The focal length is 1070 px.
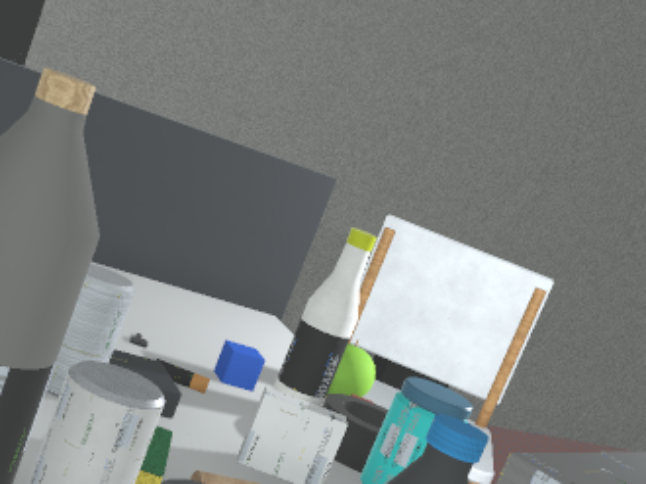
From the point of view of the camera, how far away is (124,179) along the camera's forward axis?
1.61m

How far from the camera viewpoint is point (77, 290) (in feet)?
1.95

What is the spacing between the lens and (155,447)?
87.5cm

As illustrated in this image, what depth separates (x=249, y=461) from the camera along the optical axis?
102.4cm

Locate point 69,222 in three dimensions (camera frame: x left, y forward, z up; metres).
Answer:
(0.136, 0.570, 0.011)

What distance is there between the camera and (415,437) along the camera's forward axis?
106.2 cm

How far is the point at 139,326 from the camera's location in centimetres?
137.0

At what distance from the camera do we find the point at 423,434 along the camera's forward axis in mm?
1061

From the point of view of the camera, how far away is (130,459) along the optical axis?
2.470 feet

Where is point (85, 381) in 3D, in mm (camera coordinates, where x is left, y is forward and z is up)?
(167, 741, -97)

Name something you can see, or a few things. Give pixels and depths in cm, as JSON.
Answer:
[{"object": "can", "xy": [94, 447], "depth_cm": 73.8}]
